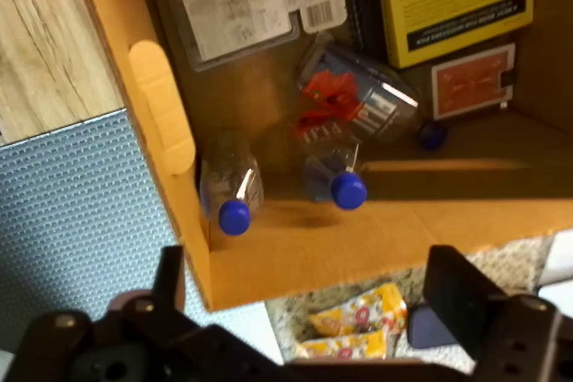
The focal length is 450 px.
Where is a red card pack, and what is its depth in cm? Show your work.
Position in the image: (474, 79)
Edge pixels: (467, 55), (481, 108)
Size in pixels = √((481 - 467)² + (108 - 55)²) = 55 px
Actual size ≈ 6.7 cm
Distance from the camera = focal length · actual size / size in pixels = 450 · 6.7 / 55 = 54.8 cm
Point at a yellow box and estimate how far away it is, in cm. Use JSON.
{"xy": [459, 30], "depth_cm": 46.7}
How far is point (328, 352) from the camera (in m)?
0.569
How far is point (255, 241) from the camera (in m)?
0.440
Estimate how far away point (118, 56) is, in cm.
27.8
